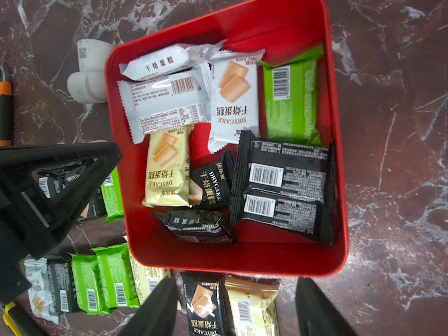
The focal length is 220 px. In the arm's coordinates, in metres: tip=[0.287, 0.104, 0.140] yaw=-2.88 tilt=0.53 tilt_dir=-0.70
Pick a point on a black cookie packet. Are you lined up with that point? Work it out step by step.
Black cookie packet: at (283, 188)
Where the gripper would land: (275, 219)
Error right in the image ≈ 0.007 m
Error up in the image ≈ 0.027 m
Image right, in the arm's axes = (cos(yaw), sin(yaw)) = (cos(-2.88), sin(-2.88)) = (-0.966, -0.259)
Image up, in the arm's axes = (-sin(yaw), cos(yaw)) = (0.259, -0.966)
Move = error right × image right + error up × image up = 0.007 × (-0.966, -0.259) + 0.027 × (0.259, -0.966) = (0.000, -0.028) m
New position = tip + move = (0.287, 0.104) + (0.000, -0.028) = (0.287, 0.076) m
Length of the move = √(0.000² + (-0.028)²) = 0.028 m
Lined up (within 0.02 m)? 0.028 ≥ 0.02, so no
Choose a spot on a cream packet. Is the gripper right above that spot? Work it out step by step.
Cream packet: at (232, 67)
Where the gripper would land: (275, 219)
Error right in the image ≈ -0.041 m
Error up in the image ≈ 0.128 m
Image right, in the arm's axes = (cos(yaw), sin(yaw)) = (cos(-2.88), sin(-2.88)) = (-0.966, -0.259)
Image up, in the arm's axes = (-sin(yaw), cos(yaw)) = (0.259, -0.966)
Move = error right × image right + error up × image up = -0.041 × (-0.966, -0.259) + 0.128 × (0.259, -0.966) = (0.073, -0.113) m
New position = tip + move = (0.287, 0.104) + (0.073, -0.113) = (0.360, -0.009) m
Length of the move = √(0.073² + (-0.113)²) = 0.135 m
Lined up (within 0.02 m)? 0.135 ≥ 0.02, so no
